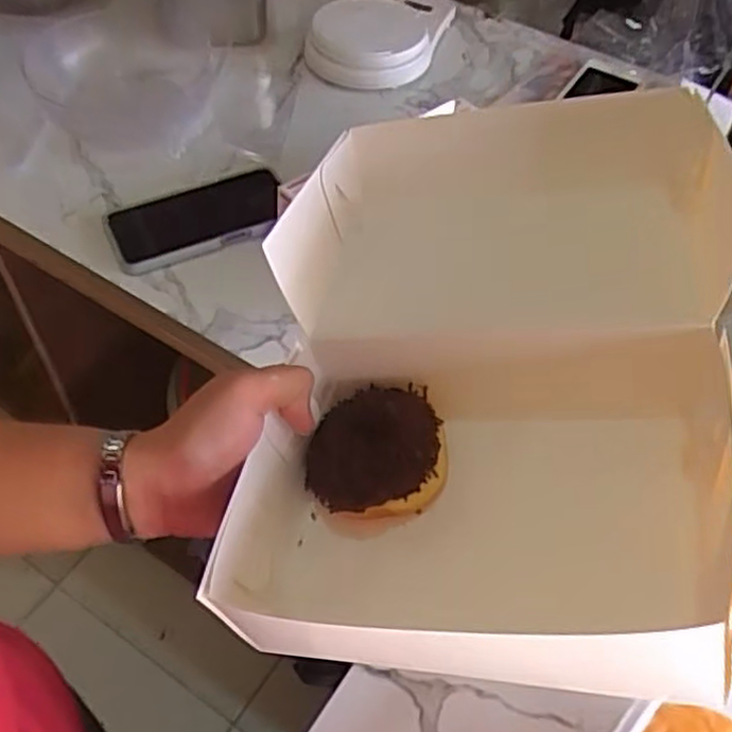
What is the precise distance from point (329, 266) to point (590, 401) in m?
0.181

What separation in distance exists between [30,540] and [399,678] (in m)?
0.232

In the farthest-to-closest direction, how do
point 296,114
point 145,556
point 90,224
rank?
1. point 145,556
2. point 296,114
3. point 90,224

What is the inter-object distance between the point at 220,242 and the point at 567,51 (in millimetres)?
475

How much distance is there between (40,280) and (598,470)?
57.9 centimetres

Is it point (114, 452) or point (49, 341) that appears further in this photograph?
point (49, 341)

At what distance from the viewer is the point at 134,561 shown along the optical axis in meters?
1.235

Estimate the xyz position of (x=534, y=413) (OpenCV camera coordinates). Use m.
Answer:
(0.084, 0.024, 0.379)

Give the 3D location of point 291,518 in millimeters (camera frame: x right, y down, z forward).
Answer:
(-37, 74, 362)

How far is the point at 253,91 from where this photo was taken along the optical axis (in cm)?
86.8

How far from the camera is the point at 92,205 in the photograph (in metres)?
0.702

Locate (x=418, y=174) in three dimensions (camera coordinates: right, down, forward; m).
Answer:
(0.031, -0.114, 0.451)

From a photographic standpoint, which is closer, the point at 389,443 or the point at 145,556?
the point at 389,443

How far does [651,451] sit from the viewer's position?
35.7 centimetres

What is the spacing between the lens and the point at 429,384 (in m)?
0.390

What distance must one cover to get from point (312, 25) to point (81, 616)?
97.2 centimetres

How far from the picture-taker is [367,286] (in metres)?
0.474

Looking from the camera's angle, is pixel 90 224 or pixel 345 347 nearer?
pixel 345 347

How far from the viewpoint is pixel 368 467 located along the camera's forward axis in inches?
13.88

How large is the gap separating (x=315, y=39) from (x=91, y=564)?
2.951 feet

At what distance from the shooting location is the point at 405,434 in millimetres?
360

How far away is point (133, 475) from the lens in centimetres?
33.4

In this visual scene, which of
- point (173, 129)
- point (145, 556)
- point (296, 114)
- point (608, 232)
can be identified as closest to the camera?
point (608, 232)
